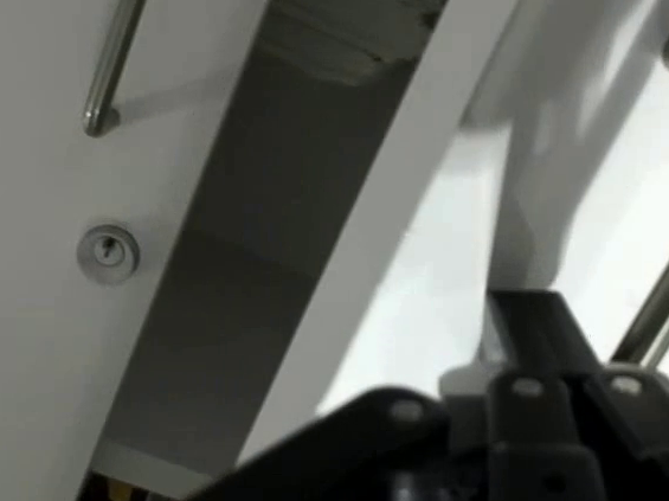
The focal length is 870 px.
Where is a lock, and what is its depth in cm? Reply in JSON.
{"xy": [107, 246], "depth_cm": 32.4}
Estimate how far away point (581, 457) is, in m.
0.102
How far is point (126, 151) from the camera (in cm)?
31.3
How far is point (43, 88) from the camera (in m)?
0.310
